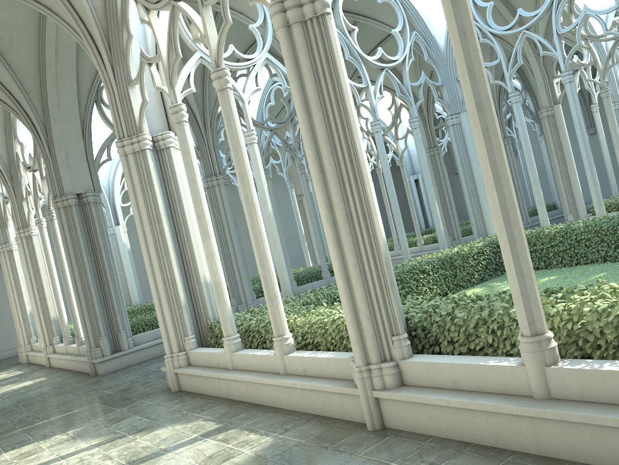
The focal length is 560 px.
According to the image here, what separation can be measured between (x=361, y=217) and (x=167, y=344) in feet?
16.3

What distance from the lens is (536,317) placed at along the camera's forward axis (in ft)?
13.0

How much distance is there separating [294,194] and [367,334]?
1521 centimetres

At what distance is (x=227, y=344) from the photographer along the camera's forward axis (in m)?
7.59

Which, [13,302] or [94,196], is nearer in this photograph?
[94,196]

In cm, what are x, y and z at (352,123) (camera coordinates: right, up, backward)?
(39, 100, -512)

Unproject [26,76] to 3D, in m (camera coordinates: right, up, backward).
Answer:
(-6.03, 3.32, -11.89)

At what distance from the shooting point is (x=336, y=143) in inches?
203

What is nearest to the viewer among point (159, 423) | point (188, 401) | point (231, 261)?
point (159, 423)

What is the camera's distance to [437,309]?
5497 mm

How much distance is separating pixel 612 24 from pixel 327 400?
47.5 ft

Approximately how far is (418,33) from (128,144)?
8.25 metres

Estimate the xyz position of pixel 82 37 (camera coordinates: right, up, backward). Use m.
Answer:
(-3.58, 3.07, -8.79)

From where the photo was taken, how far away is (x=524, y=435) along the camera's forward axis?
3971 millimetres

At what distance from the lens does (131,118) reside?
28.9 feet

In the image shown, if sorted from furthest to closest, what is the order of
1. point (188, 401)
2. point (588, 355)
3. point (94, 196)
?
1. point (94, 196)
2. point (188, 401)
3. point (588, 355)

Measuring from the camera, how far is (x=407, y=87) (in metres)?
13.1

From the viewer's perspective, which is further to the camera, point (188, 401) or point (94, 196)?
point (94, 196)

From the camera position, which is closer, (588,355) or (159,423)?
(588,355)

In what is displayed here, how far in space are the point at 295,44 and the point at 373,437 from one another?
364 cm

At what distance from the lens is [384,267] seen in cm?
510

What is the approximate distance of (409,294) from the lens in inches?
425

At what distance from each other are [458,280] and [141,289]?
18.3 m
